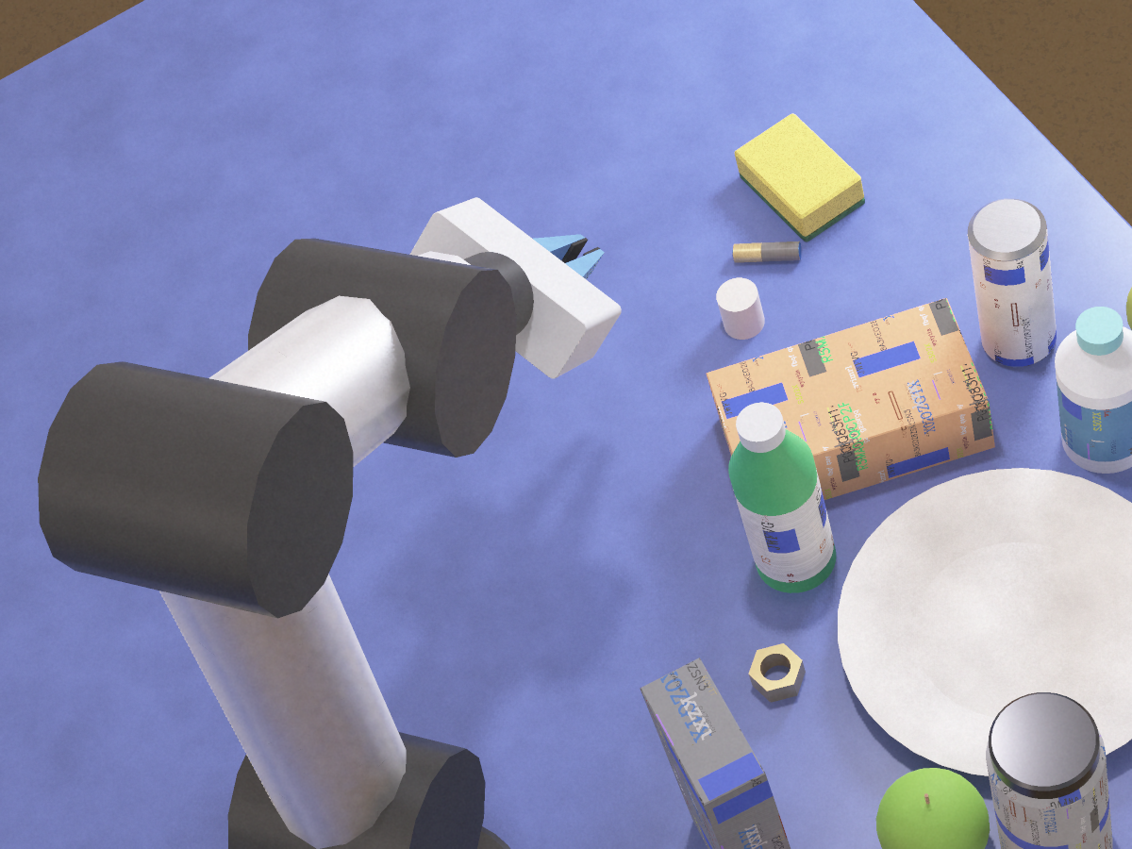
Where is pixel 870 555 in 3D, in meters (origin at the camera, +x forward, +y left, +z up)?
(1.704, -0.207, -0.089)

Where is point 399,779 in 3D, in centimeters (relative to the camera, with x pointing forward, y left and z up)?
(143.1, 9.5, -20.3)

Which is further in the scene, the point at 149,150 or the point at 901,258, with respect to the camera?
the point at 149,150

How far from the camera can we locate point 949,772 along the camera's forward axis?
5.143 feet

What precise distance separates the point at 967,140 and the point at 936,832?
0.601 metres

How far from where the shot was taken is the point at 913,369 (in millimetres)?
1731

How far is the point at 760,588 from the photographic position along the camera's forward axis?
1.729 meters

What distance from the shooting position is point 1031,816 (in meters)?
1.466

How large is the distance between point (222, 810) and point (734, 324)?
0.507 m

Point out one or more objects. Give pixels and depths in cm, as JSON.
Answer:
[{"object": "bottle", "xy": [780, 502], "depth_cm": 162.5}]

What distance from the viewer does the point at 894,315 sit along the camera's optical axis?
5.771 feet

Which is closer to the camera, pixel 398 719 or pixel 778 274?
pixel 398 719

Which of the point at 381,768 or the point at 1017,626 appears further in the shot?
the point at 1017,626

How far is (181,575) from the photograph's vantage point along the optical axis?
120.1cm

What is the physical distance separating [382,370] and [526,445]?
20.15 inches

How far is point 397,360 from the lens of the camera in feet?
4.422

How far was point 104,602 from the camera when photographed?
184.0 cm

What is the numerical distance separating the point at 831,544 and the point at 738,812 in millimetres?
296
